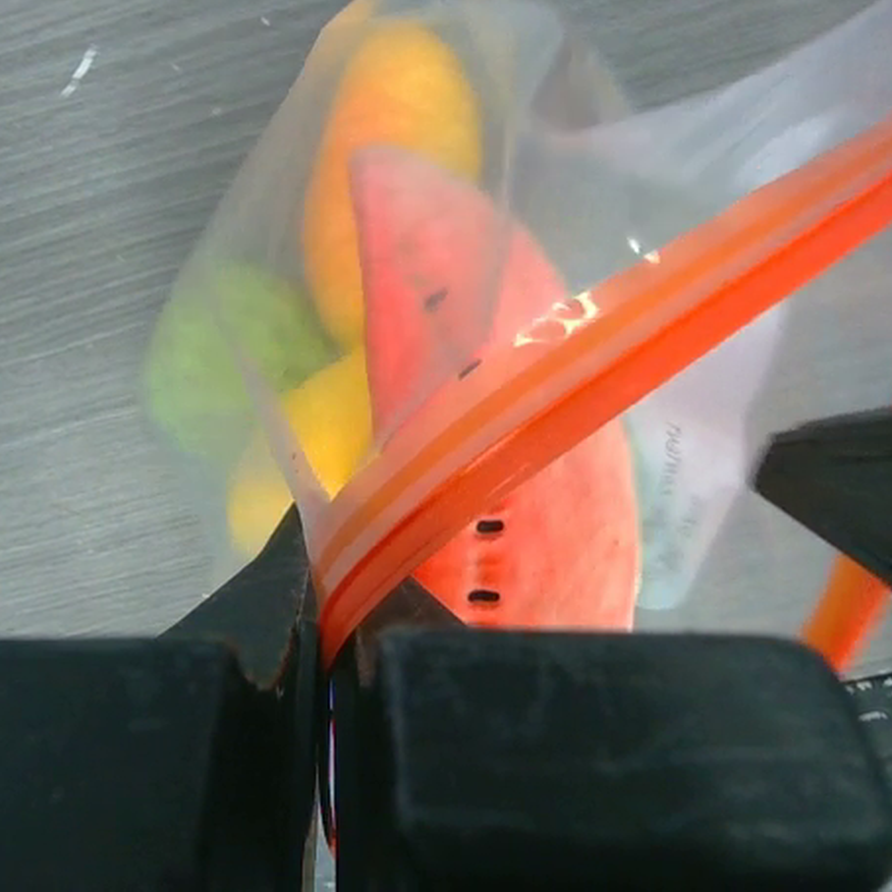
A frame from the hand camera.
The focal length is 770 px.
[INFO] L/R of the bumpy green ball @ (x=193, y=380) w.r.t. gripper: Left
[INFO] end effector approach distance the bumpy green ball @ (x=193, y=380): 160 mm
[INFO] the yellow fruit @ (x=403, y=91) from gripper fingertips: 233 mm
